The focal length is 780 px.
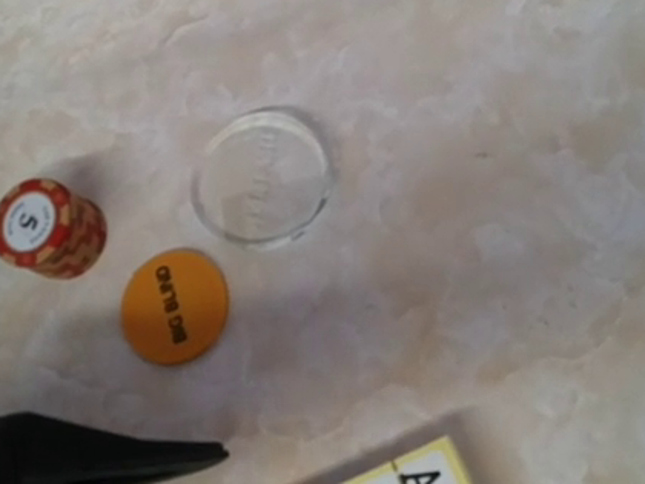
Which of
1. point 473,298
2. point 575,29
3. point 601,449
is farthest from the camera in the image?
point 575,29

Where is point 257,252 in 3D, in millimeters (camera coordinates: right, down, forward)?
(-27, 5, 330)

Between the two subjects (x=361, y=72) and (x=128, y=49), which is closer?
(x=361, y=72)

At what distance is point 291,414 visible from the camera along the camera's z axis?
30.6 cm

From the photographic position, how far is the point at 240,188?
337 mm

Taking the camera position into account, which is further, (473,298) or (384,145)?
(384,145)

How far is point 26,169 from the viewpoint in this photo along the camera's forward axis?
0.373 metres

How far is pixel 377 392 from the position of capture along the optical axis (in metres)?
0.301

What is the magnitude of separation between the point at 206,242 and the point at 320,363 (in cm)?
7.4

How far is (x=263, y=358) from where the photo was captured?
315mm

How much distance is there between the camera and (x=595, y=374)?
0.283 metres

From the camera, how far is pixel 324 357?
1.015 ft

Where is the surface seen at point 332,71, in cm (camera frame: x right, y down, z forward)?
(0.5, -7.7, 34.7)

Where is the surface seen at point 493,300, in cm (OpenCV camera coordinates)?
(6.6, 2.3, 30.0)

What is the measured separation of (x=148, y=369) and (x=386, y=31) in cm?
18.3

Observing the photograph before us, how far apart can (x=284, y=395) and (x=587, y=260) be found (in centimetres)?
12.9

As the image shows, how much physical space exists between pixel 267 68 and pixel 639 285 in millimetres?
188

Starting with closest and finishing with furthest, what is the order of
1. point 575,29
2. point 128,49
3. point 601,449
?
point 601,449
point 575,29
point 128,49

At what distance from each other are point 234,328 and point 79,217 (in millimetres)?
82

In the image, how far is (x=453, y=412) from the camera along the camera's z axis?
11.46 inches

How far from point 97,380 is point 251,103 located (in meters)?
0.141

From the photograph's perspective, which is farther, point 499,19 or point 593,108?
point 499,19

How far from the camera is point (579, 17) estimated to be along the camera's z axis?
0.326 m
